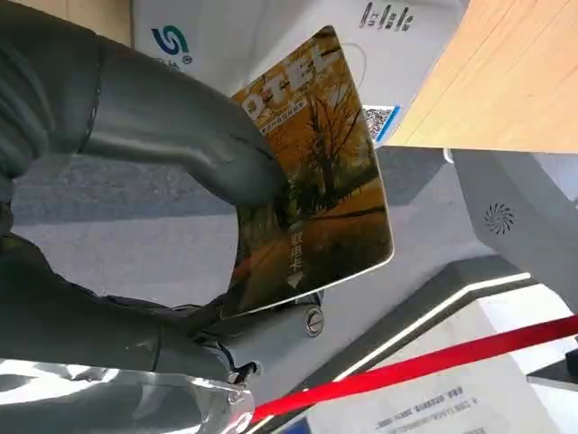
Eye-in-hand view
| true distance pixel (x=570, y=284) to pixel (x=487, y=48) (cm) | 100.4 |
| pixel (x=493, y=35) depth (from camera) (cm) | 20.8 |
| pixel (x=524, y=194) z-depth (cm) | 108.3 |
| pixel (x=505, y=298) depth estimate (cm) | 271.5 |
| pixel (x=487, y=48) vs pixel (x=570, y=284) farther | pixel (x=570, y=284) |
